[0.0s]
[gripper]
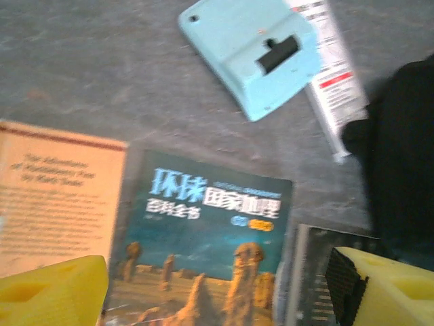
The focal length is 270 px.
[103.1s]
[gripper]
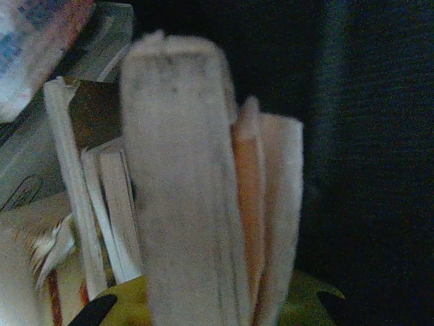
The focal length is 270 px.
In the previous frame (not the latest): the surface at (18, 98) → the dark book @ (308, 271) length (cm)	33.6
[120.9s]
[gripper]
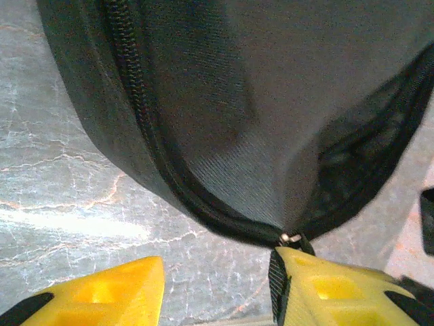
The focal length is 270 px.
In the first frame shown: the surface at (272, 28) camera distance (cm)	28.8
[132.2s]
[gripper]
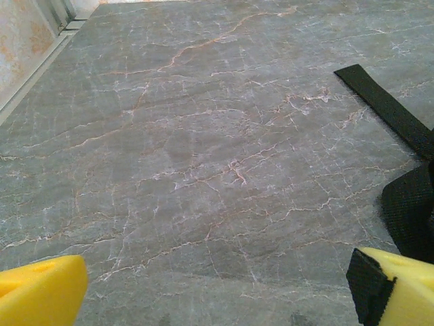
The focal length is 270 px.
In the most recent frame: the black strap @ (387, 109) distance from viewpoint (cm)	21.9
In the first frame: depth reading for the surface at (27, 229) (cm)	21.4
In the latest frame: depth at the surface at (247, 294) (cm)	14.6
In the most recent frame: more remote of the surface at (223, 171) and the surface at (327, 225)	surface at (223, 171)
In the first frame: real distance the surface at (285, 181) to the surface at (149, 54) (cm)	19.5
